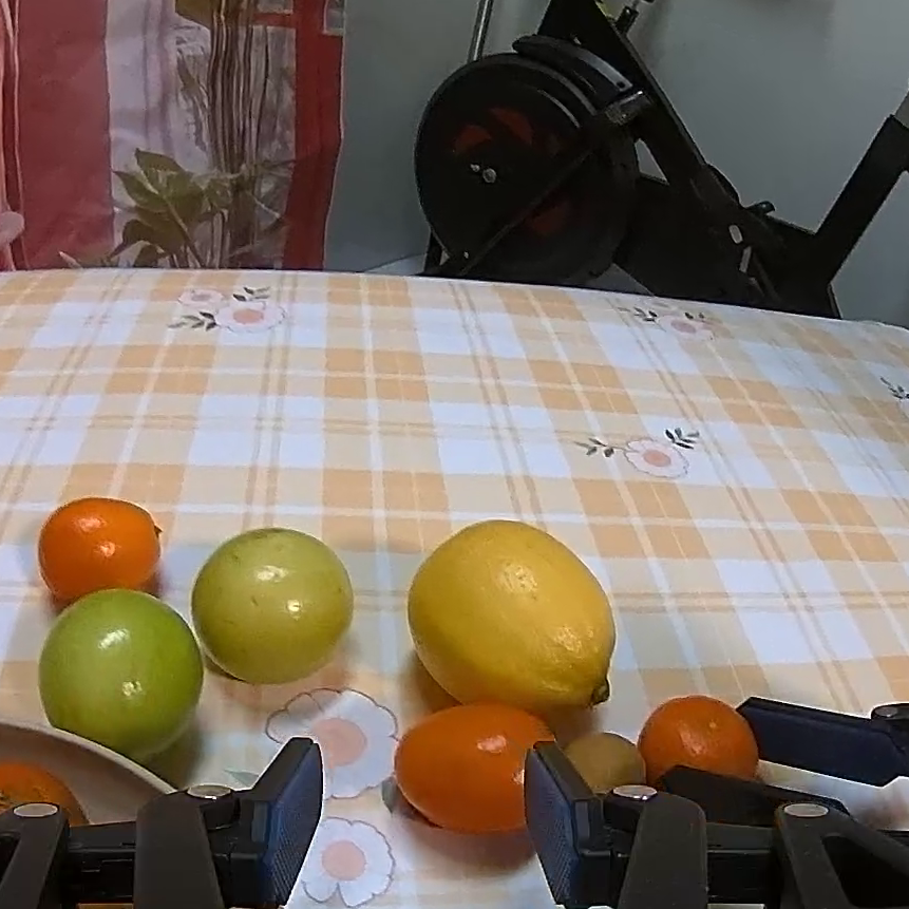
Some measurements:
With columns numbered from the right edge, is the column shift that would bring the small orange near x=93, y=545 to the centre negative or positive?
negative
Would pushing the small orange near x=93, y=545 to the right, as seen from the camera, move it toward the oval lemon?
yes
